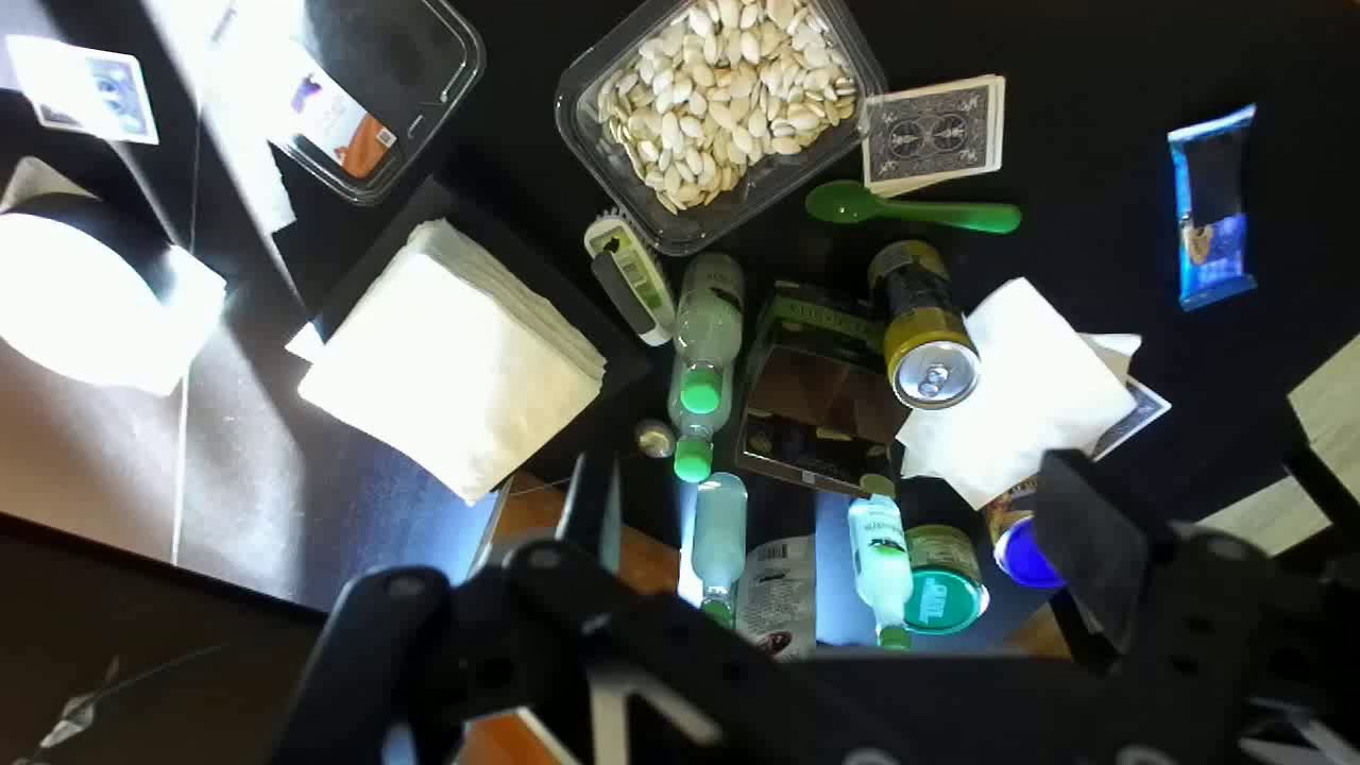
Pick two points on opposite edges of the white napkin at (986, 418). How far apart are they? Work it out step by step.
Real size ≈ 18.1 cm
Edge pixels: (923, 474), (1080, 336)
Size in the image = √((1080 − 923)² + (474 − 336)²) = 209 px
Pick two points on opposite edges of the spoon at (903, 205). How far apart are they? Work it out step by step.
Real size ≈ 15.6 cm
Edge pixels: (805, 199), (1021, 213)
Size in the image = √((1021 − 805)² + (213 − 199)²) = 216 px
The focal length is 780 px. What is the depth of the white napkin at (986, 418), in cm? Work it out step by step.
Depth = focal length × real size ÷ size in the image = 780 × 18.1 ÷ 209 = 67.6 cm
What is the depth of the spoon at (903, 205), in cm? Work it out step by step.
Depth = focal length × real size ÷ size in the image = 780 × 15.6 ÷ 216 = 56.3 cm
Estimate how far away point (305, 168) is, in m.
0.60
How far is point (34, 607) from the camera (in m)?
1.14
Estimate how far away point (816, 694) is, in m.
0.08
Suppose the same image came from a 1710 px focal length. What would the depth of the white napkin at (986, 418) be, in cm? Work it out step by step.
Depth = focal length × real size ÷ size in the image = 1710 × 18.1 ÷ 209 = 148.1 cm
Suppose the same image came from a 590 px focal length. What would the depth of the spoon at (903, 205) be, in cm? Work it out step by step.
Depth = focal length × real size ÷ size in the image = 590 × 15.6 ÷ 216 = 42.6 cm
